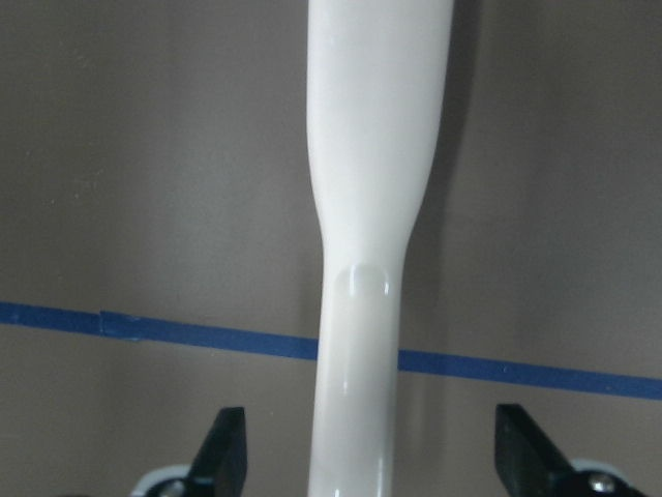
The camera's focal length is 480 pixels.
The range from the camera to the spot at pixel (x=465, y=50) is eighteen centimetres.
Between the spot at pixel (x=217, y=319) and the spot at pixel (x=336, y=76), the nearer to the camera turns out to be the spot at pixel (x=336, y=76).
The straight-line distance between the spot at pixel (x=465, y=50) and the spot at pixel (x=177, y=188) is twelve centimetres.
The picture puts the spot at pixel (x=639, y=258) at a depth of twenty centimetres.
